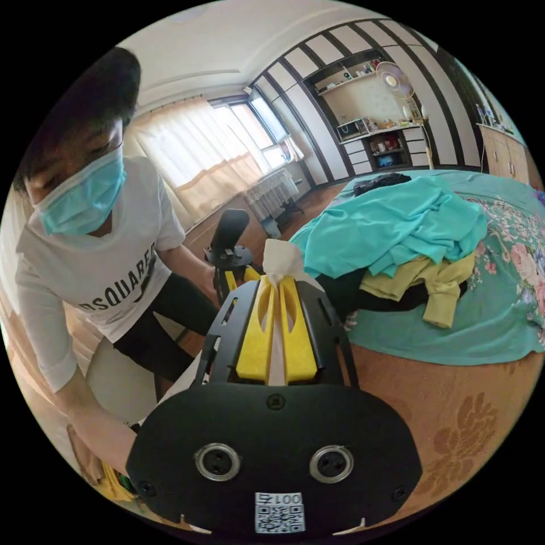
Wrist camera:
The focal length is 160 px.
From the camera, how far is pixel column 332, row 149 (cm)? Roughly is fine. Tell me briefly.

The camera sees pixel column 332, row 149 at a depth of 258 cm.

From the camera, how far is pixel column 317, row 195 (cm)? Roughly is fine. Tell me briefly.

The camera sees pixel column 317, row 195 at a depth of 328 cm.

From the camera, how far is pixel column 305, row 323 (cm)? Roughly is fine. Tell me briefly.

The camera sees pixel column 305, row 323 at a depth of 8 cm.

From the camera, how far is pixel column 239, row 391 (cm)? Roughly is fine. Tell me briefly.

The camera sees pixel column 239, row 391 at a depth of 5 cm.

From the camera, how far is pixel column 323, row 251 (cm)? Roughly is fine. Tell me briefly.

The camera sees pixel column 323, row 251 at a depth of 36 cm.

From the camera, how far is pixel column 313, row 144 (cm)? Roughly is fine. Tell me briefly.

The camera sees pixel column 313, row 144 at a depth of 271 cm.

